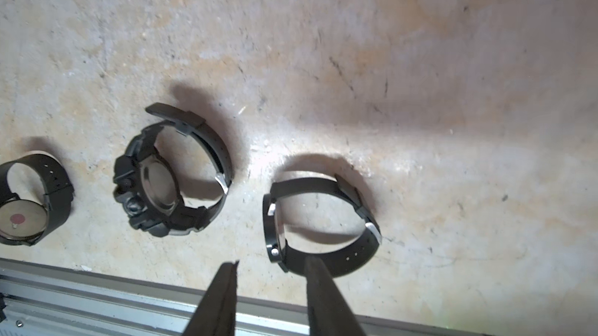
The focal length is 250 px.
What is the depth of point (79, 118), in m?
0.202
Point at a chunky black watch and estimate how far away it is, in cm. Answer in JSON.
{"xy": [344, 260], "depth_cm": 15.8}
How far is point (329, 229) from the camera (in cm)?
17.5
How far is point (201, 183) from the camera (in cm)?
19.1
